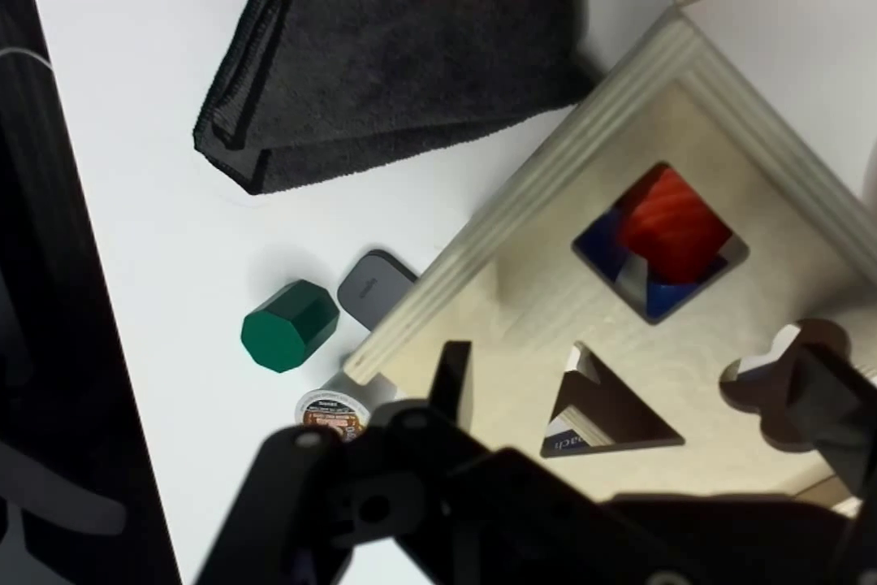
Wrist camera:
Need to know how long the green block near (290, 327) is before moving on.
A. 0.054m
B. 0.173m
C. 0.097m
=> A
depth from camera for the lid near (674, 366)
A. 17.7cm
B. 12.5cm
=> A
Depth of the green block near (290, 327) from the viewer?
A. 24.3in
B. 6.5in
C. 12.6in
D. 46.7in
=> C
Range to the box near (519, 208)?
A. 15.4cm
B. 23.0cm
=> A
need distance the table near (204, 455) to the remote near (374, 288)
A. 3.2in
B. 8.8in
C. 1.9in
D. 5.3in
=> B
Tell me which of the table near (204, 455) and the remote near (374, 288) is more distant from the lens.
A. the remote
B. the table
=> B
